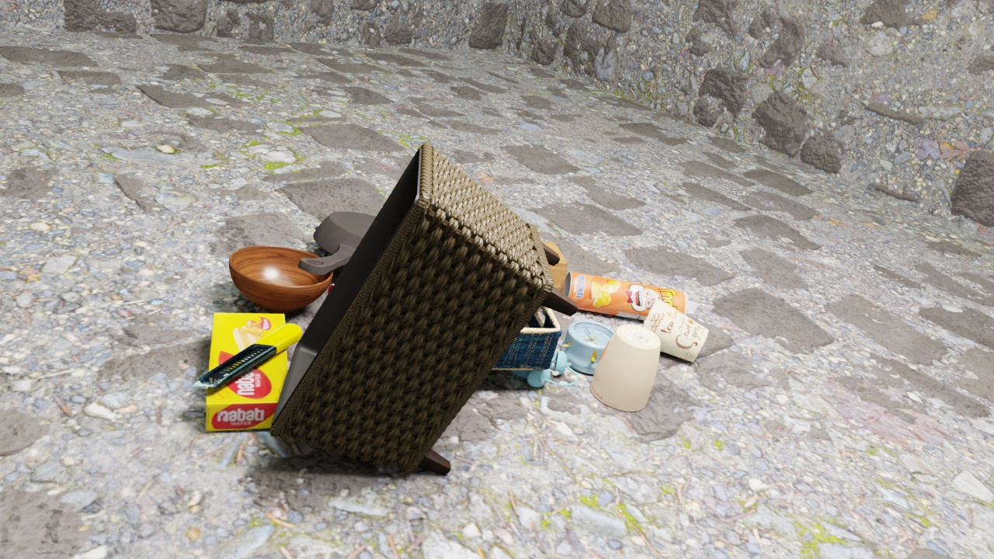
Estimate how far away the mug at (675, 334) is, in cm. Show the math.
Opposite edges: (646, 316), (701, 349)
True span parallel to the image plane ≈ 10.7 cm
Span in the image = √((701 - 646)² + (349 - 316)²) = 64 px
Focal length ≈ 710 px
Distance = focal length × true span / span in the image = 710 × 10.7 / 64 = 118.7 cm
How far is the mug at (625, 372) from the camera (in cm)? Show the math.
Opposite edges: (643, 326), (613, 408)
True span parallel to the image plane ≈ 12.6 cm
Span in the image = √((643 - 613)² + (408 - 326)²) = 87 px
Distance = focal length × true span / span in the image = 710 × 12.6 / 87 = 102.8 cm
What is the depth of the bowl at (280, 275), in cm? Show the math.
Opposite edges: (229, 269), (332, 278)
True span parallel to the image plane ≈ 15.3 cm
Span in the image = √((332 - 229)² + (278 - 269)²) = 103 px
Distance = focal length × true span / span in the image = 710 × 15.3 / 103 = 105.5 cm
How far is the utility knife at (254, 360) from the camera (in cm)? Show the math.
Opposite edges: (200, 387), (300, 327)
True span parallel to the image plane ≈ 14.1 cm
Span in the image = √((300 - 200)² + (387 - 327)²) = 117 px
Distance = focal length × true span / span in the image = 710 × 14.1 / 117 = 85.6 cm
